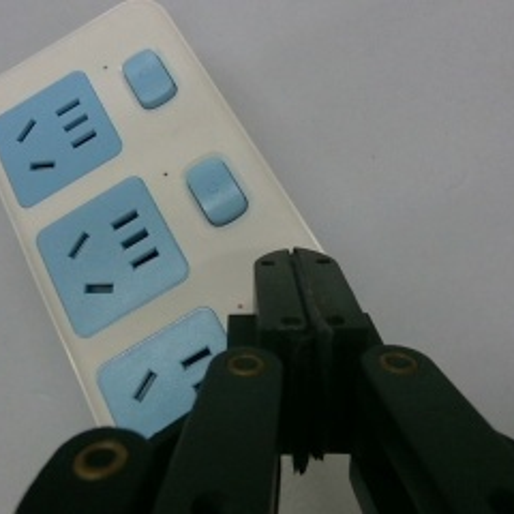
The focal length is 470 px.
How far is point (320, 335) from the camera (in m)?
0.077
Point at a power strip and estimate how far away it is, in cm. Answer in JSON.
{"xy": [123, 225], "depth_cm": 12.5}
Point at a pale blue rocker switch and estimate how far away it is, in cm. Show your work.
Pixel: (215, 191)
Opposite edges: (198, 201), (235, 180)
Size in the image = √((235 − 198)² + (201 − 180)²) = 43 px
Actual size ≈ 1.1 cm
Distance from the camera = focal length × actual size ÷ size in the image = 470 × 1.1 ÷ 43 = 12.0 cm
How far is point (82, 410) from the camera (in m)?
0.145
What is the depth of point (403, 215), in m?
0.146
